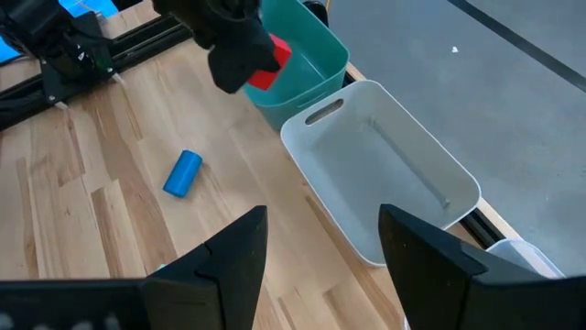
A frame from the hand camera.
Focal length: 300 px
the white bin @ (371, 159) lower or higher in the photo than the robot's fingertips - higher
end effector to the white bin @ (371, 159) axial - 28.8cm
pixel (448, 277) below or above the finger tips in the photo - below
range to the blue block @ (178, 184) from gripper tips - 33.7cm
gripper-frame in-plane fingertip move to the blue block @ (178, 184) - left by 17.4cm, then down by 10.8cm
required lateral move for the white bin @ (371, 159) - right
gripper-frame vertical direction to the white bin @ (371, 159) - down
